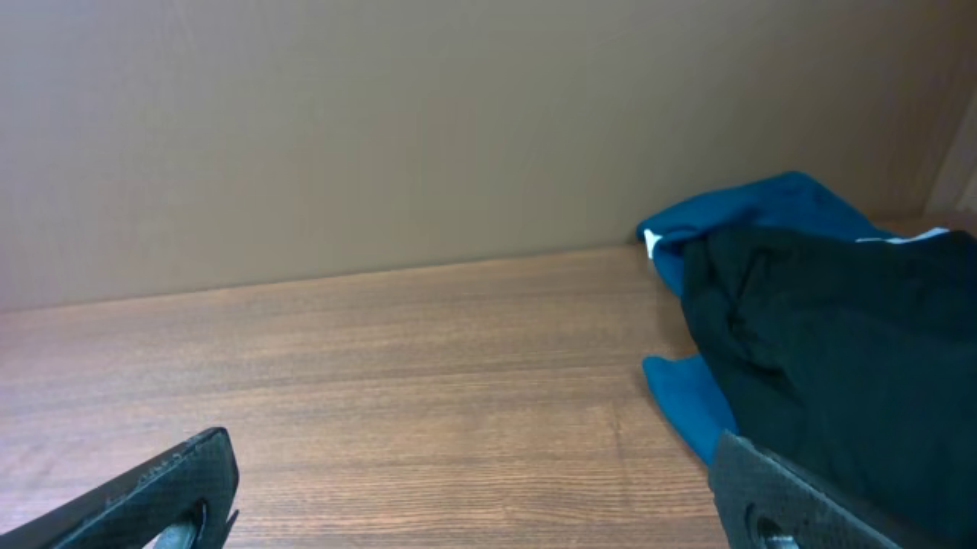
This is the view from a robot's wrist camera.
gripper lateral delta to the black fabric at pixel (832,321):
right by 230 mm
remaining stroke from the fingertips to the black fabric:
213 mm
